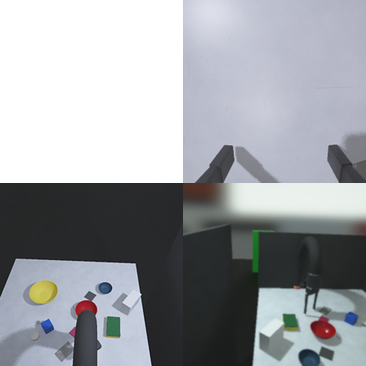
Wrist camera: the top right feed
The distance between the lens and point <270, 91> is one hundred thirty-nine millimetres.
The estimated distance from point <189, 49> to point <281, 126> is ninety-nine millimetres.
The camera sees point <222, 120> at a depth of one hundred forty-three millimetres.
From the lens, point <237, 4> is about one hundred thirty-four millimetres away.
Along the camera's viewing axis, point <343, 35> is one hundred thirty-three millimetres out.
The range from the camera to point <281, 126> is one hundred forty-two millimetres.
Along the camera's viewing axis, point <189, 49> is one hundred thirty-eight millimetres out.
